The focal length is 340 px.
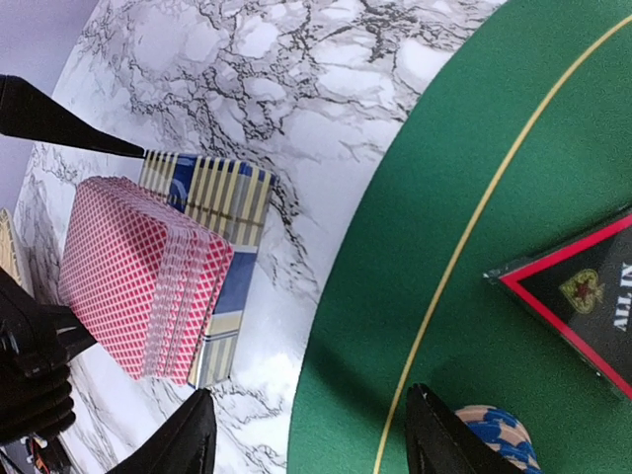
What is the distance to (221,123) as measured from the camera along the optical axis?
0.494 feet

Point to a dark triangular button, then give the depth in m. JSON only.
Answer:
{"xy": [582, 296], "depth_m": 0.071}

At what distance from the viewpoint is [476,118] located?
98 millimetres

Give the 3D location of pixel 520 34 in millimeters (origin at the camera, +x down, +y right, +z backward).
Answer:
(-72, 76, -91)

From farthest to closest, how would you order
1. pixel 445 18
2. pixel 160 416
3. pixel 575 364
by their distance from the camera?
pixel 160 416 > pixel 445 18 > pixel 575 364

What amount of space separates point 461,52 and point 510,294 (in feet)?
0.275

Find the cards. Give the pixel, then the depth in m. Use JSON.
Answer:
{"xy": [138, 272], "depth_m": 0.113}

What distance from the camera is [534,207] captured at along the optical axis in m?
0.088

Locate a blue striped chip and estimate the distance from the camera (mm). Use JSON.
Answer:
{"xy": [499, 429], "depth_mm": 78}

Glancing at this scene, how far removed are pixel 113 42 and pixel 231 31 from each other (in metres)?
0.152

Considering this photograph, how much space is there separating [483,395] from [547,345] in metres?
0.026

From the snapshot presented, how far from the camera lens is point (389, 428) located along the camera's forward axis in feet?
0.335

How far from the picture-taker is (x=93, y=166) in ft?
0.682

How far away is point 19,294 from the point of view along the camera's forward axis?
55 mm

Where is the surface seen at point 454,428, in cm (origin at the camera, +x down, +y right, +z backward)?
(4.6, 3.5, -6.7)

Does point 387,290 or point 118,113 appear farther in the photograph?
point 118,113

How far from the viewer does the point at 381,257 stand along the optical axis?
0.361 feet

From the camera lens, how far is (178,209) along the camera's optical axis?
12.9 cm

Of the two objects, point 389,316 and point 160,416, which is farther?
point 160,416

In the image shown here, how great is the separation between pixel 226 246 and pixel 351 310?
4.8 cm
